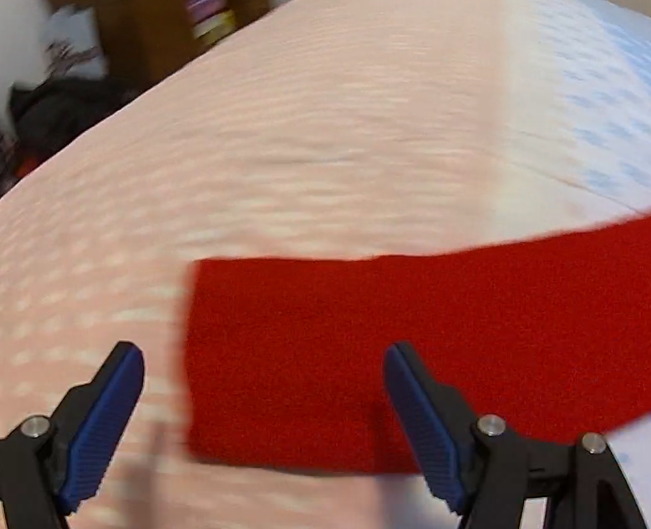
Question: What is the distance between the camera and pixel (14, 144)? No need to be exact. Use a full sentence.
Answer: Along the camera's viewing axis, pixel (14, 144) is 107 cm out.

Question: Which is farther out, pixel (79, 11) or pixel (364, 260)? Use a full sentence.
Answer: Of pixel (79, 11) and pixel (364, 260), the camera is farther from pixel (79, 11).

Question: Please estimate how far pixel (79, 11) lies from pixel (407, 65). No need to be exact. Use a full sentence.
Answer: The distance from pixel (79, 11) to pixel (407, 65) is 153 cm.

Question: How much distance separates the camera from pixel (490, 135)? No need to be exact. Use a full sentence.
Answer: The depth of pixel (490, 135) is 27 cm.

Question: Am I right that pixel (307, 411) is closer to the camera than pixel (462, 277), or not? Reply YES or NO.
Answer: YES

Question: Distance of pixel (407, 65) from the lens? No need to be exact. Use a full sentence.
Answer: In this image, the depth of pixel (407, 65) is roughly 34 cm.

